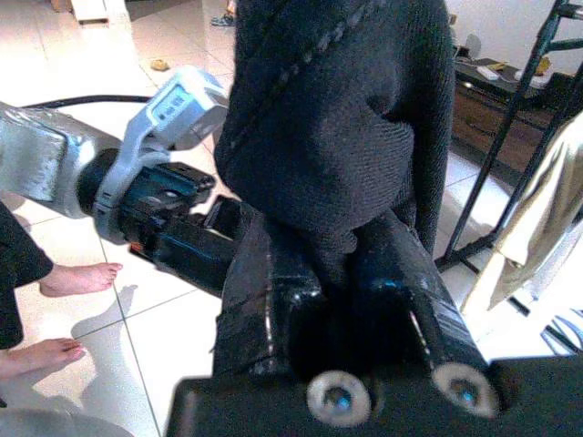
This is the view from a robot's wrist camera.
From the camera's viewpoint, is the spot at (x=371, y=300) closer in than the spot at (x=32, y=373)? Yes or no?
Yes
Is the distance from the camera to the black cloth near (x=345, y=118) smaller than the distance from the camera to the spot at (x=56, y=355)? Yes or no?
Yes
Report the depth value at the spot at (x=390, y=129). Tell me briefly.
Looks like 6.2 centimetres.
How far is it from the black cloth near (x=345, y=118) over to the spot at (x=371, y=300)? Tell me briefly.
About 2.9 centimetres.
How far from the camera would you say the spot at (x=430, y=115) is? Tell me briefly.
6.7 centimetres, roughly.
